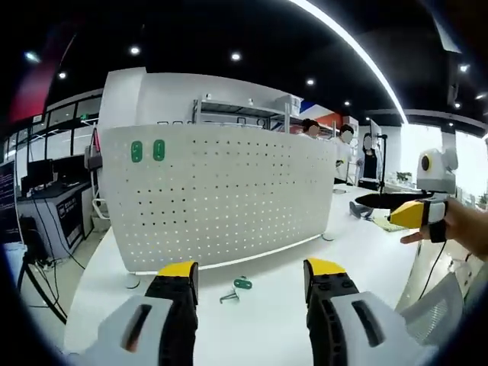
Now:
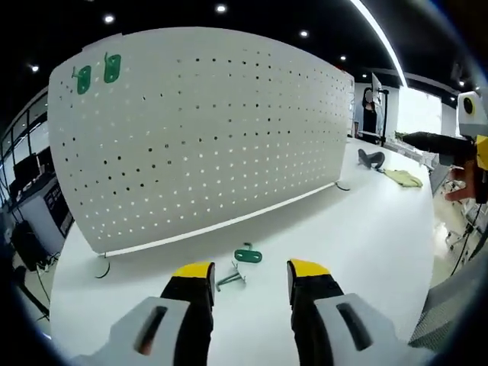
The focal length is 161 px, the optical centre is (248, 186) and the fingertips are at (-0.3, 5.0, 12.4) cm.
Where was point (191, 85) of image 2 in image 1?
[201, 160]
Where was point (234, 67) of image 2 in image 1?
[231, 146]
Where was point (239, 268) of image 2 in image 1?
[236, 291]
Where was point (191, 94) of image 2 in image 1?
[201, 166]
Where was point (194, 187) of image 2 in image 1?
[201, 231]
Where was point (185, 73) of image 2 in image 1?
[197, 151]
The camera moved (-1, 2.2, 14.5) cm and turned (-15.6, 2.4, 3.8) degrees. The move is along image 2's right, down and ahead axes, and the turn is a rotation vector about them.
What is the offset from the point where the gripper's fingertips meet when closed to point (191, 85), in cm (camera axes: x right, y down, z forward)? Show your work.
Match in image 1: (201, 160)
Lens distortion: too large to triangulate
Depth by eye ≈ 18.9 cm
Right of the camera ≈ -8.2 cm
Down from the camera ≈ -14.5 cm
From the fingertips = (right, down, depth) − fingertips = (-8.2, -14.5, 18.9) − (-0.3, 5.0, 12.4) = (-7.9, -19.5, 6.5) cm
Between the fingers? no
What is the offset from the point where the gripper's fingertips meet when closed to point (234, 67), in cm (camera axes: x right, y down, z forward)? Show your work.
Match in image 1: (231, 146)
Lens distortion: too large to triangulate
Depth by eye ≈ 20.4 cm
Right of the camera ≈ -2.2 cm
Down from the camera ≈ -18.9 cm
From the fingertips = (right, down, depth) − fingertips = (-2.2, -18.9, 20.4) − (-0.3, 5.0, 12.4) = (-1.9, -23.9, 8.0) cm
Between the fingers? no
